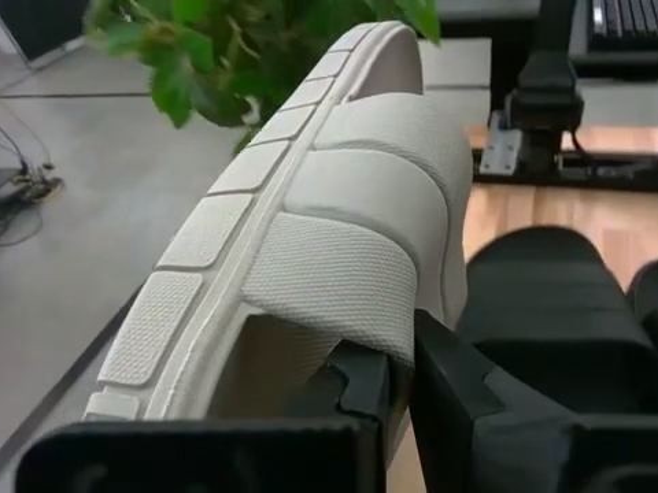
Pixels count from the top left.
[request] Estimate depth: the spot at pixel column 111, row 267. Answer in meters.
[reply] 2.114 meters
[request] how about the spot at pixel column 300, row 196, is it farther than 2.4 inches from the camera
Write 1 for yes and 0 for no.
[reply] 1
